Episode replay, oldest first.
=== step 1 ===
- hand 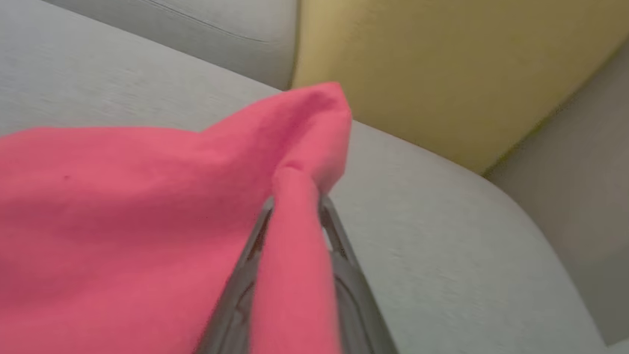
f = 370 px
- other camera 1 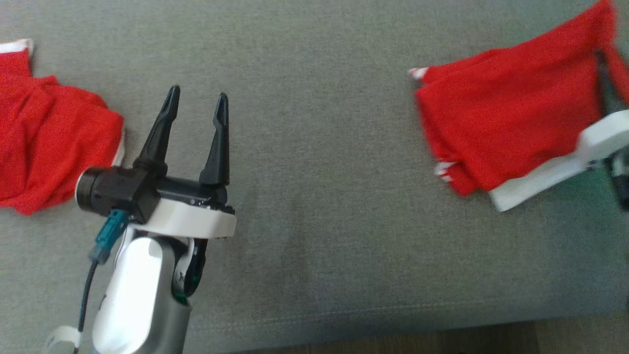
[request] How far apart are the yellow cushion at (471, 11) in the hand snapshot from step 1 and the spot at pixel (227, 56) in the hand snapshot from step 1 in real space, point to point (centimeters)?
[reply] 28.8 centimeters
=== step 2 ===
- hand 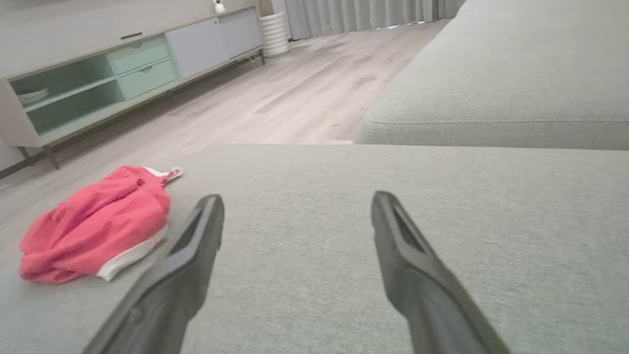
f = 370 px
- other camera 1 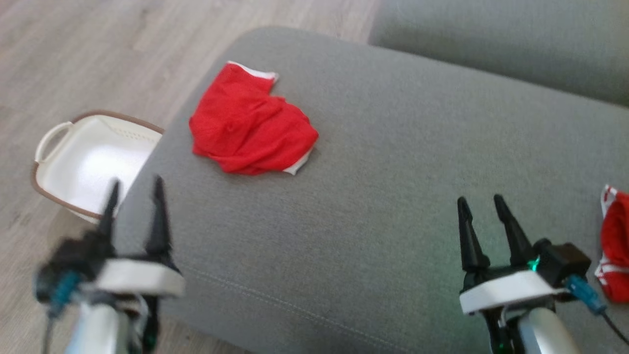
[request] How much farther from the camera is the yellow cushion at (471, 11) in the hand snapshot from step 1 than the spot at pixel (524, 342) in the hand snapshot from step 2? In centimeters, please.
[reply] 20.0 centimeters
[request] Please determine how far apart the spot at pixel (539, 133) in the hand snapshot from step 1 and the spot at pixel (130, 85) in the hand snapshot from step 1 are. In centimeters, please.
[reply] 49.5 centimeters
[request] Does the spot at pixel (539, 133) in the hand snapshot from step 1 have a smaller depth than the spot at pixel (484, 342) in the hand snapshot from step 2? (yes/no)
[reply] no
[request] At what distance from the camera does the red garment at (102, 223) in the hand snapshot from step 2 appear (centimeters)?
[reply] 33.4 centimeters
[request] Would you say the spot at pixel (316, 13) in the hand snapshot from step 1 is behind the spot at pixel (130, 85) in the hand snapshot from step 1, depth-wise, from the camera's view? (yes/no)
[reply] yes
